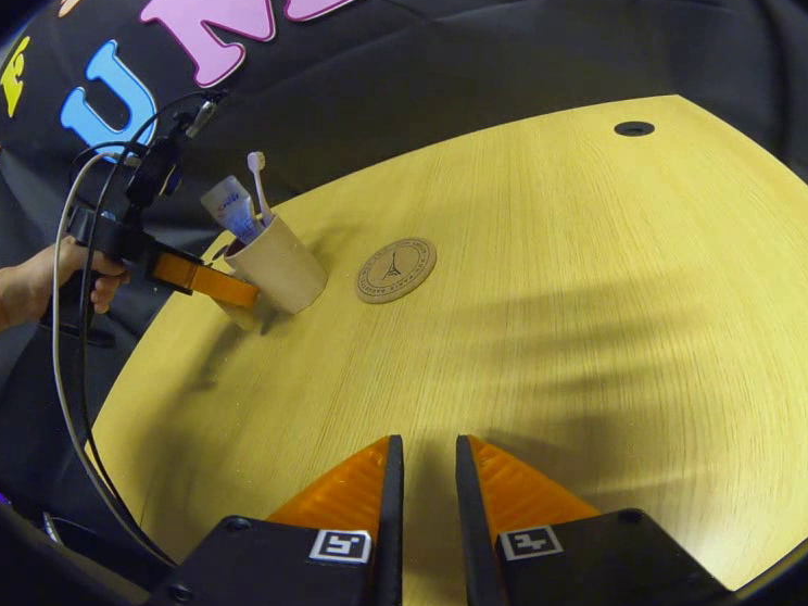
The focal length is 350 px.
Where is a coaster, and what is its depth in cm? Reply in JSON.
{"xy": [395, 269], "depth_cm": 34.9}
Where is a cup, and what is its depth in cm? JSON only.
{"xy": [279, 267], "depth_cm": 35.0}
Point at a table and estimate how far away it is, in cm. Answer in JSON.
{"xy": [583, 322], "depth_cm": 21.1}
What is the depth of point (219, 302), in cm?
33.7
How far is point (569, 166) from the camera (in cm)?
34.6
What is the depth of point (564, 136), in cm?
40.3
